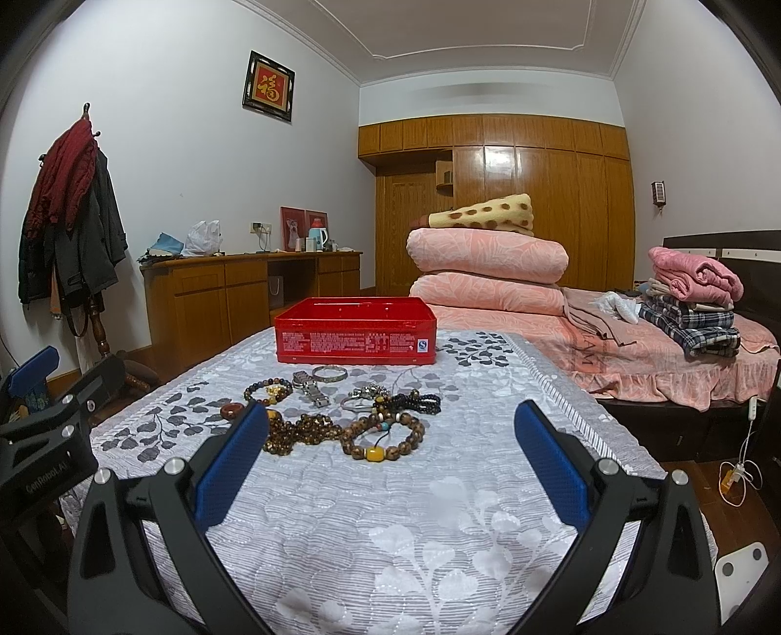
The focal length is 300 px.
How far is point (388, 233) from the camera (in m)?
4.246
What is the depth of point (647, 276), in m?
2.302
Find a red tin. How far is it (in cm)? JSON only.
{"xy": [355, 330], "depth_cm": 42.7}
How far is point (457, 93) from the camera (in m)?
3.019
